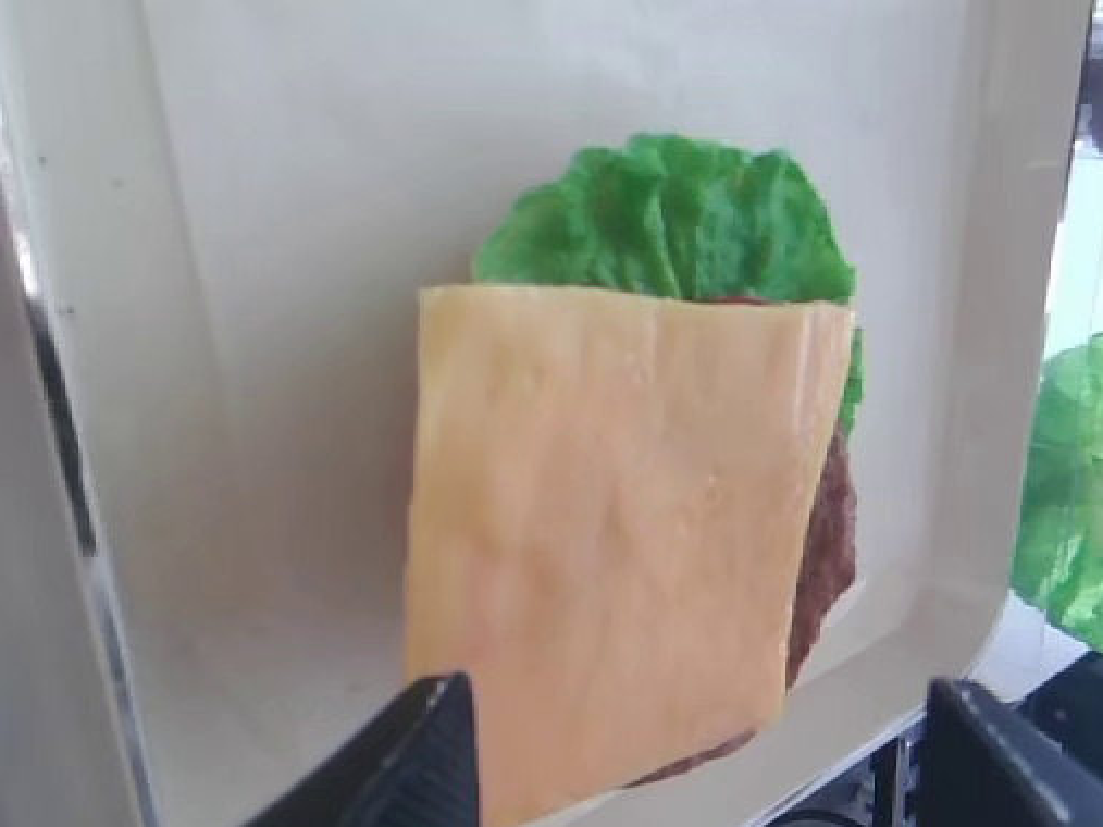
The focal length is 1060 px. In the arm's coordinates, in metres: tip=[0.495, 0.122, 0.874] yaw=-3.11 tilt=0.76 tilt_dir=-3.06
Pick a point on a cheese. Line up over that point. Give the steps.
Cheese: pixel (616, 482)
Spot straight below the gripper: (477, 595)
Gap right in the image ≈ 0.024 m
Gap up in the image ≈ 0.011 m
Image right, in the arm's axes = (cos(yaw), sin(yaw)) = (cos(-3.11), sin(-3.11)) = (-1.000, -0.032)
Image up, in the arm's axes = (-sin(yaw), cos(yaw)) = (0.032, -1.000)
Move = gap right × image right + gap up × image up = 0.024 × (-1.000, -0.032) + 0.011 × (0.032, -1.000) = (-0.024, -0.012) m
Target = tip + move = (0.495, 0.122) + (-0.024, -0.012) = (0.471, 0.110) m
Distance to move = √((-0.024)² + (-0.012)²) = 0.027 m
Lined up before the move (within 0.02 m)? 0.027 ≥ 0.02, so no
